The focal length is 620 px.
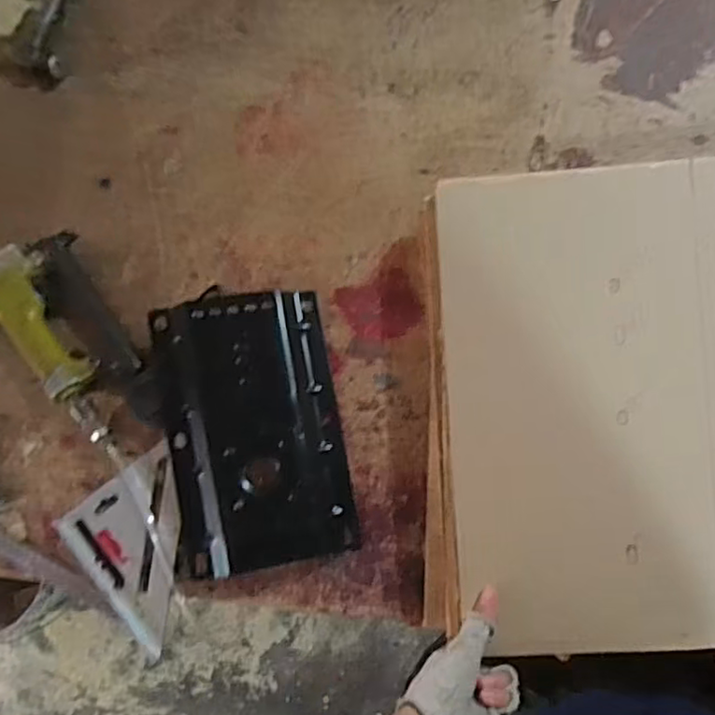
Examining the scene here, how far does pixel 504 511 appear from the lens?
0.542 meters

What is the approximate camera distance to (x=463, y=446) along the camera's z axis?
56.0cm

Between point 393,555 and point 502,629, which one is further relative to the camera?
point 393,555

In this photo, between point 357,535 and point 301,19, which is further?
point 301,19

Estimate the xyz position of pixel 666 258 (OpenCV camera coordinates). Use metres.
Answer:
(0.281, -0.084, 0.552)

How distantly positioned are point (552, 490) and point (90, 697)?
4.324 feet

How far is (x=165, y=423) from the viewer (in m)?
0.642

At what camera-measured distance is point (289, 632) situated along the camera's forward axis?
51.76 inches

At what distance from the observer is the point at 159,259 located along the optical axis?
710 mm

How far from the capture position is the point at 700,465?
51.5 centimetres

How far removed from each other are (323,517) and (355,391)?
0.134m

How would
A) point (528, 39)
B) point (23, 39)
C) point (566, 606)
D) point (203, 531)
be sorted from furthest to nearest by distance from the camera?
point (23, 39) → point (528, 39) → point (203, 531) → point (566, 606)

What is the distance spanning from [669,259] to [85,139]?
0.615 m

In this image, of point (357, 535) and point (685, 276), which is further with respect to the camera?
point (357, 535)

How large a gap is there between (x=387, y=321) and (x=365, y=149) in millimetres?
183

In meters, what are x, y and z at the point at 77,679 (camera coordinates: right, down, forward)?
(-0.623, 0.734, 1.370)

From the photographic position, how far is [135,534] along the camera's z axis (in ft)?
2.159

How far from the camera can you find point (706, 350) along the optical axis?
1.749ft

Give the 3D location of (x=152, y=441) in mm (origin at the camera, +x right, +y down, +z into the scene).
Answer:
(-215, 99, 689)

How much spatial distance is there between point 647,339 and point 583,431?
10.0 cm

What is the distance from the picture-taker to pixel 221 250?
27.66 inches

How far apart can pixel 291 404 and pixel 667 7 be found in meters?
0.557

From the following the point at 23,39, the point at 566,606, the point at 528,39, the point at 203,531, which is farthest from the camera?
the point at 23,39
